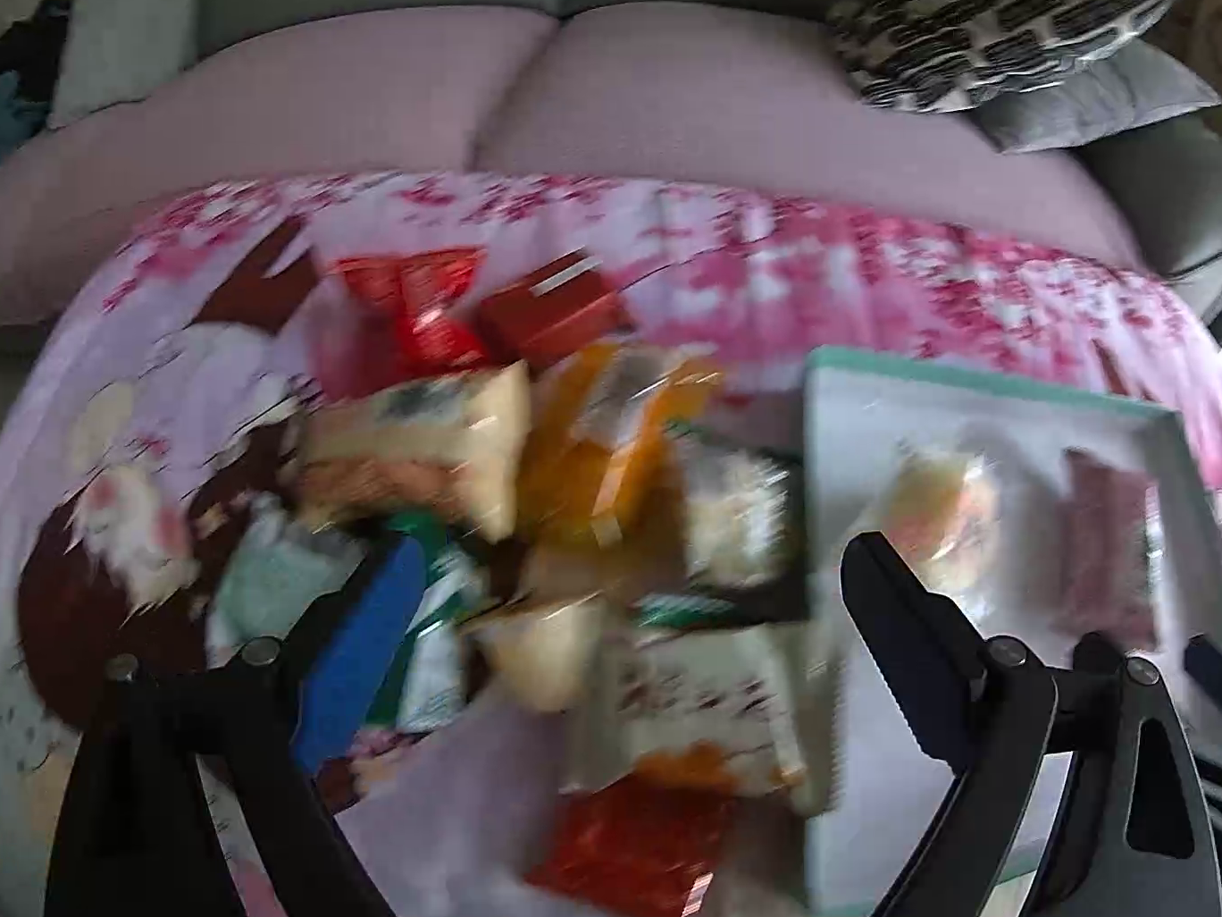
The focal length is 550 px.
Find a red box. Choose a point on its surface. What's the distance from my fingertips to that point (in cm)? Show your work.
Where the fingertips would meet: pixel (628, 530), depth ≈ 13.1 cm
Red box: pixel (559, 307), depth ≈ 24.9 cm
Ahead = object depth − fingertip depth = 24.9 − 13.1 = 11.8 cm
Right of the fingertips ≈ -3.2 cm
Down from the fingertips ≈ -7.2 cm
Distance = √(ahead² + right² + down²) = √(11.8² + (-3.2)² + (-7.2)²) = 14.2 cm
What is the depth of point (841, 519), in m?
0.18
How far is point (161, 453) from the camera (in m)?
0.20
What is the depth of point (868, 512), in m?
0.18
